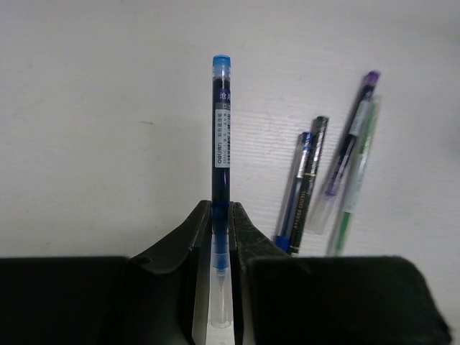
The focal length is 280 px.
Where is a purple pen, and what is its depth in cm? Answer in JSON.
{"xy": [323, 208], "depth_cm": 22.3}
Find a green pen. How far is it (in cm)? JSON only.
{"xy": [360, 161], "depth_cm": 22.4}
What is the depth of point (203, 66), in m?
0.221
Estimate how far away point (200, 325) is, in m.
0.078
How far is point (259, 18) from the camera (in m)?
0.228
